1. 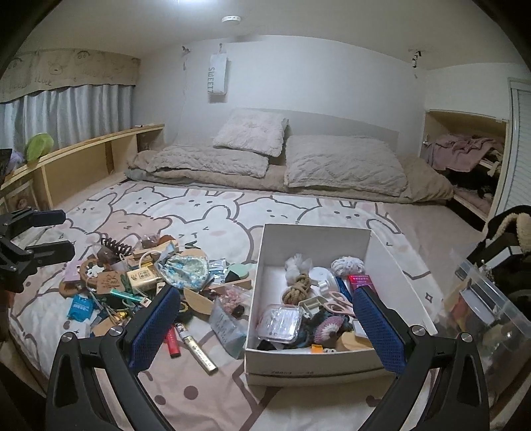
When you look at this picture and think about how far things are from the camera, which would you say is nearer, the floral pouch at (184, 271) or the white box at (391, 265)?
The white box.
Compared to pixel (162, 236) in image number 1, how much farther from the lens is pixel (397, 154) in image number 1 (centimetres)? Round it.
62 centimetres.
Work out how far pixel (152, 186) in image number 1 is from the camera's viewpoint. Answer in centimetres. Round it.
95 centimetres.
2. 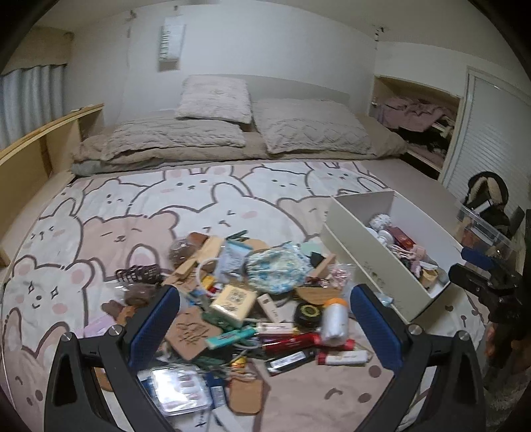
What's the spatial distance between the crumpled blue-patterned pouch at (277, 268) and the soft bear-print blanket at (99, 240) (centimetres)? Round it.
46 centimetres.
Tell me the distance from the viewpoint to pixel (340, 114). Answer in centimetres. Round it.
105 centimetres.
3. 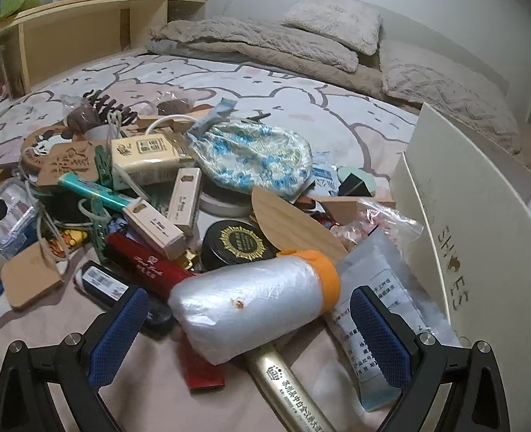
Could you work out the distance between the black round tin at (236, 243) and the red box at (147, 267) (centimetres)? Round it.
6 centimetres.
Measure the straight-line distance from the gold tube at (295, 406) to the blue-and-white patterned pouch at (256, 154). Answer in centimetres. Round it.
19 centimetres.
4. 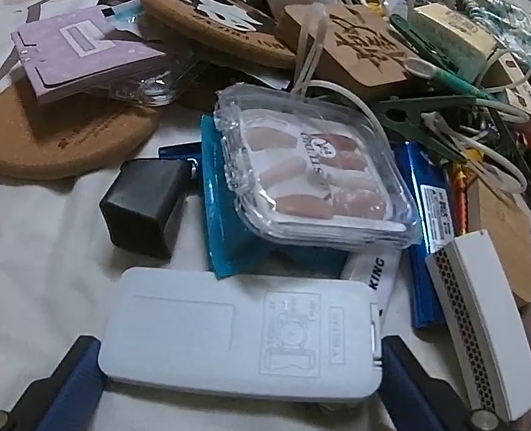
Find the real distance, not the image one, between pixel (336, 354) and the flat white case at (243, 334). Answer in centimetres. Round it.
3 centimetres.
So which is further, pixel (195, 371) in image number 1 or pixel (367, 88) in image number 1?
Pixel (367, 88) in image number 1.
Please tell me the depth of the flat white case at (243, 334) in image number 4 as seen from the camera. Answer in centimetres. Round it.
11 centimetres.
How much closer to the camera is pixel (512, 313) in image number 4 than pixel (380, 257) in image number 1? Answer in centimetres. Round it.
29 centimetres.
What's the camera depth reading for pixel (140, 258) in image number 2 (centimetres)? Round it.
40 centimetres.
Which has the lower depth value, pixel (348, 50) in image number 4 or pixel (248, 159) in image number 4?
Pixel (248, 159) in image number 4.
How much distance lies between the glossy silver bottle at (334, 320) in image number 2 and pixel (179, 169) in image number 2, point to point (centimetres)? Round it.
76 centimetres.
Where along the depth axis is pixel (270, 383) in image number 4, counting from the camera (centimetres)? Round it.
10 centimetres.
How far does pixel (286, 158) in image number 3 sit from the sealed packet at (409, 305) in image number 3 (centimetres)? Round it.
15 centimetres.
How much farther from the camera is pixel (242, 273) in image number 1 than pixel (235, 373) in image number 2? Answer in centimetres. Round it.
23 centimetres.
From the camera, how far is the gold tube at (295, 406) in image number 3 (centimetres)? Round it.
10 centimetres.
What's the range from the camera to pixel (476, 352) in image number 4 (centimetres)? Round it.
11 centimetres.
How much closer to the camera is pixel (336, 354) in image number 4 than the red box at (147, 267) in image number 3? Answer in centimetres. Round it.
3 centimetres.
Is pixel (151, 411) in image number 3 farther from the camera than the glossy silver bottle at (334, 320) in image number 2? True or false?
False.
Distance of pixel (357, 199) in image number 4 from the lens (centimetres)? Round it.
14 centimetres.
